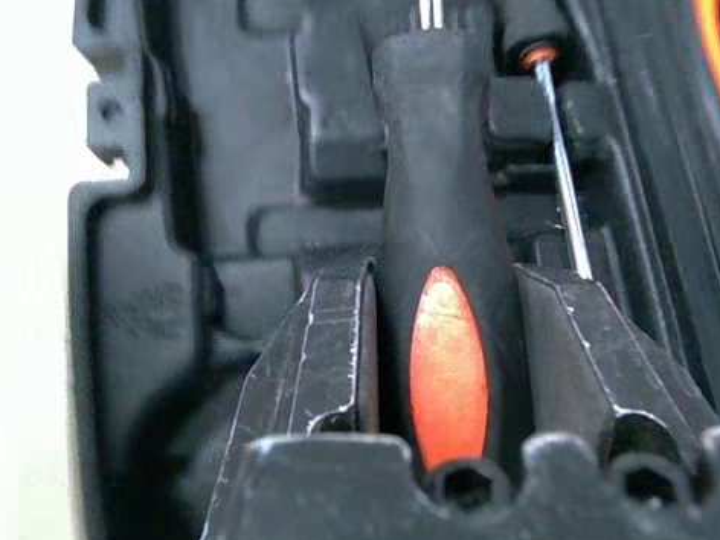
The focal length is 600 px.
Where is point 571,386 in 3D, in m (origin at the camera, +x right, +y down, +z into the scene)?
(0.024, 0.013, 0.068)

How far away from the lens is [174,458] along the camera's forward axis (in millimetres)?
131

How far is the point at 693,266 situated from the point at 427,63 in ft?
0.272

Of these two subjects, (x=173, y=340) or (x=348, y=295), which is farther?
(x=173, y=340)

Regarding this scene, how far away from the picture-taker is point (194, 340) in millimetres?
135

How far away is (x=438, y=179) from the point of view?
94mm

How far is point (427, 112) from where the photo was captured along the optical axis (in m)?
0.099

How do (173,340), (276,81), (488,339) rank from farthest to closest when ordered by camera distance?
(276,81), (173,340), (488,339)

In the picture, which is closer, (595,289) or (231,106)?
(595,289)

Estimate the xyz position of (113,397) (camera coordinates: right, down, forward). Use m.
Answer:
(-0.050, 0.026, 0.127)

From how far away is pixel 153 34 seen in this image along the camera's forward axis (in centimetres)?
16.0

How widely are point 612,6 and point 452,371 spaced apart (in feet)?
0.427

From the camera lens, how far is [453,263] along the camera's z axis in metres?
0.084

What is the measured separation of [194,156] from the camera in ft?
0.518

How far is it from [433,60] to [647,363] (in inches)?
2.40

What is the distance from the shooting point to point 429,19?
12.4 cm

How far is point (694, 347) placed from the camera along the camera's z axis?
131mm

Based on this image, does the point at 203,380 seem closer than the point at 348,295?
No

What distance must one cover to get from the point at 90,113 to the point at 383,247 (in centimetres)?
8.6

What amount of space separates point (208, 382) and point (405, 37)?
0.083 meters

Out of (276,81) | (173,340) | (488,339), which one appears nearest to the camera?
(488,339)

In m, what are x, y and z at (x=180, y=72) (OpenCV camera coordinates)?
(-0.048, -0.053, 0.164)

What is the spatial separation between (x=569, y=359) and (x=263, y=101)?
0.400ft
